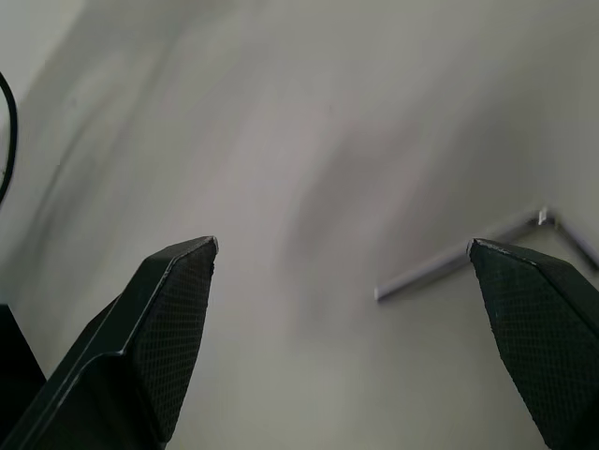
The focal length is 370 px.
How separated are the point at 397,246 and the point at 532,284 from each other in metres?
0.061

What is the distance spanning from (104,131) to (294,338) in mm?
210

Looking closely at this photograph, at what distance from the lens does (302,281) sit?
145 millimetres

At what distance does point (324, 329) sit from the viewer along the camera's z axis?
0.436 ft

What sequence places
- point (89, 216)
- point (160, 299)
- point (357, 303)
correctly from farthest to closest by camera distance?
point (89, 216) → point (357, 303) → point (160, 299)

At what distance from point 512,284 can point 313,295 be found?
75 mm

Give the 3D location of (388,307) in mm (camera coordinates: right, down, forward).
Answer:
(31, 28, 125)

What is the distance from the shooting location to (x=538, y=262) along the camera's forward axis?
0.074 meters

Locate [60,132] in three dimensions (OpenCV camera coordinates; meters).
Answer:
(-0.183, -0.071, 0.285)

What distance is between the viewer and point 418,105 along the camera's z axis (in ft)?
0.480

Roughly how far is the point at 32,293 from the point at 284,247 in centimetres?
19.2

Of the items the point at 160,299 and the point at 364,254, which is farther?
the point at 364,254

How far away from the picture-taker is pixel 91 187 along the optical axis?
0.244 m

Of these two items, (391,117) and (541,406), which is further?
(391,117)

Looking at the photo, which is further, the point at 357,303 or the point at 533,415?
the point at 357,303

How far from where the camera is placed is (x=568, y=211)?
0.110 metres

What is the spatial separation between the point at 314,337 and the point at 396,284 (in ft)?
0.114

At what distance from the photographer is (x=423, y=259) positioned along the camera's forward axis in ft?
0.412

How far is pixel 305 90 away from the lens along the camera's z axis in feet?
0.577

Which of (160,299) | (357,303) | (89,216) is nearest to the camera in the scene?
(160,299)

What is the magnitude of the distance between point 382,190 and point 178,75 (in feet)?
0.536

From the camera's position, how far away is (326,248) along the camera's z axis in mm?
146

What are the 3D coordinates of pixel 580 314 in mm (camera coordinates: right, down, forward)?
(48, 15, 62)
